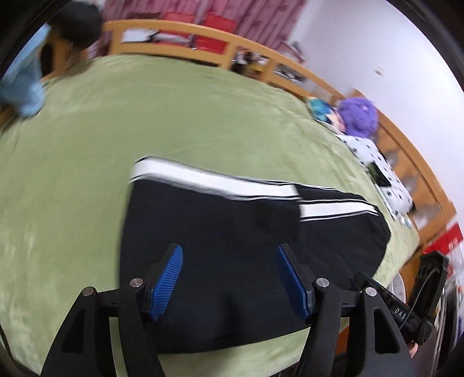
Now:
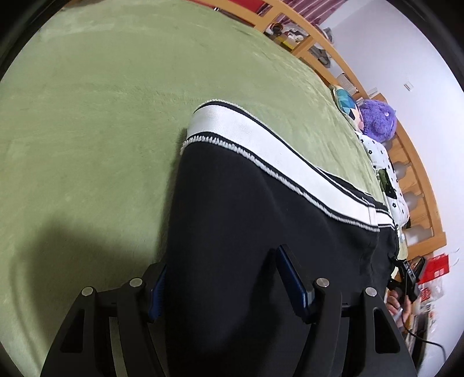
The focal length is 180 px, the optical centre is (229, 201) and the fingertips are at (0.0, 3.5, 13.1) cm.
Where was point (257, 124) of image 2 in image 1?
[175, 163]
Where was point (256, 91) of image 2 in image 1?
[204, 135]
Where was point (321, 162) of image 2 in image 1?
[264, 173]
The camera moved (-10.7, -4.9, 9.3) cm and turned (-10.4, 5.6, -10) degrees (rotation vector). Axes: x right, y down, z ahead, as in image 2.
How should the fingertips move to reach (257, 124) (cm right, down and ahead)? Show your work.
Same point in image 1: (175, 163)
Lens distortion: small
With the camera's turn undone = (175, 163) rotated by (10.4, -5.6, 10) degrees = (162, 114)
Disparity in x = 162 - 257 = -95 px
Pixels from centre = 162 - 229 = -67 px
Depth = (focal length * move right - pixels from centre * move ahead) / disparity = (180 * (-10.7) - (-67) * 9.3) / (-95) = (-1926 - (-623.1)) / (-95) = -1302.9 / (-95) = 13.7 cm
Right of the camera: about 2.3 cm
Down from the camera: about -6.4 cm
Offset = (right, down, depth) - fingertips = (2.3, -6.4, 13.7) - (0.0, 3.5, 13.1) = (2.3, -9.9, 0.6) cm
Between the fingers? no
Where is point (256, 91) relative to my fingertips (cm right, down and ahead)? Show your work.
Same point in image 1: (204, 135)
Lens distortion: too large to triangulate
Estimated depth: about 26.4 cm
Right of the camera: about 4.7 cm
Down from the camera: about -18.9 cm
Offset = (right, down, depth) - fingertips = (4.7, -18.9, 26.4) - (0.0, 3.5, 13.1) = (4.7, -22.4, 13.3) cm
Between the fingers? no
